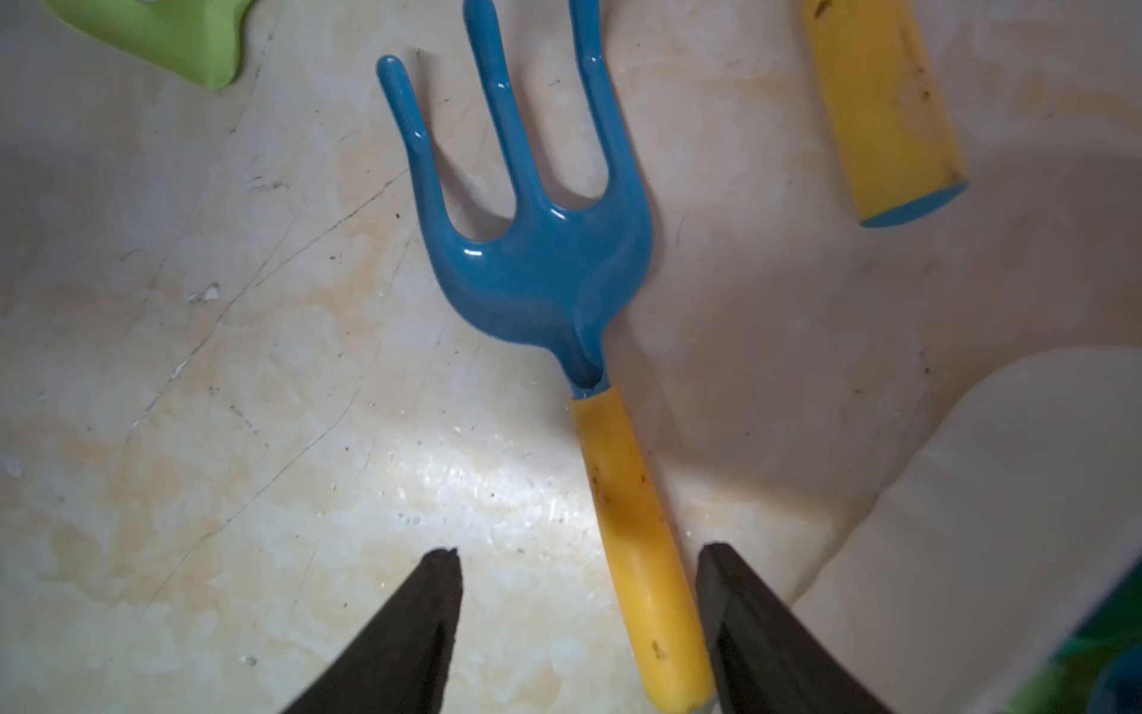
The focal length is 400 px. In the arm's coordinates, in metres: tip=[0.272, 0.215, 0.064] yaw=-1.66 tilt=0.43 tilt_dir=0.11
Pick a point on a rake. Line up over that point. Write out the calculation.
Rake: pixel (543, 265)
Going straight down, the gripper lands at: (588, 490)
Gap right in the image ≈ -0.015 m
Gap up in the image ≈ 0.075 m
Image right, in the arm's axes = (cos(yaw), sin(yaw)) = (cos(-1.66), sin(-1.66)) = (-0.089, -0.996)
Image up, in the arm's axes = (-sin(yaw), cos(yaw)) = (0.996, -0.089)
Move = gap right × image right + gap up × image up = -0.015 × (-0.089, -0.996) + 0.075 × (0.996, -0.089) = (0.076, 0.008) m
Target = tip + move = (0.272, 0.215) + (0.076, 0.008) = (0.348, 0.223) m
Distance to move = √(0.076² + 0.008²) = 0.076 m
Lined up before the move (within 0.02 m)? 0.076 ≥ 0.02, so no
